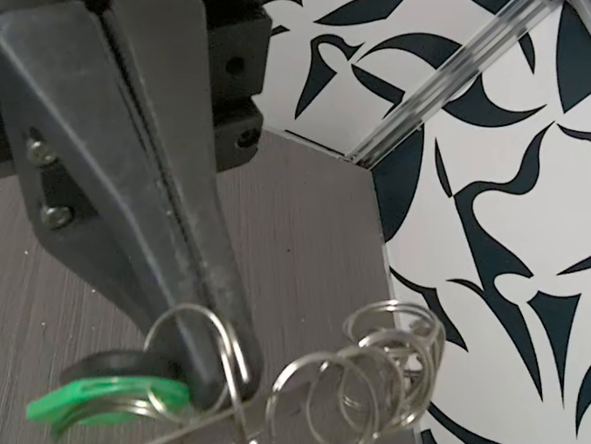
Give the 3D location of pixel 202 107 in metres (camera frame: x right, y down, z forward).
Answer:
(-0.020, -0.023, 0.123)

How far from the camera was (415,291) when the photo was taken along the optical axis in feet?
2.858

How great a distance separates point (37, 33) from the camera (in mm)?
116

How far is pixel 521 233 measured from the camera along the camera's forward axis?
0.744 metres

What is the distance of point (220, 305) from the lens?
110 millimetres

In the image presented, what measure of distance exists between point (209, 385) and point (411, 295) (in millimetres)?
792

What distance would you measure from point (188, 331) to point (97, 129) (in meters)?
0.041

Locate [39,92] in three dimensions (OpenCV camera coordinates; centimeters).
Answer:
(-5.1, -2.4, 11.3)

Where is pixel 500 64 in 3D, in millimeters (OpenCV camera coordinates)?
(291, -214, 831)

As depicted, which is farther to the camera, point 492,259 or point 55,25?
point 492,259

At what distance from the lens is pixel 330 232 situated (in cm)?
84.5

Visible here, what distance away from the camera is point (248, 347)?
0.362 ft

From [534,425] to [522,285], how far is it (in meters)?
0.146

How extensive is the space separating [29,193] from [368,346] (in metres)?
0.089

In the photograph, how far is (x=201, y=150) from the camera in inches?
4.71

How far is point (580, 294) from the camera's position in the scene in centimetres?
66.6

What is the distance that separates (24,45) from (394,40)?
0.778m

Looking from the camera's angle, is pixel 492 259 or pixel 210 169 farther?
pixel 492 259

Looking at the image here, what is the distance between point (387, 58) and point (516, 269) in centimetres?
33.6

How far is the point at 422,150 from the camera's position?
3.027ft
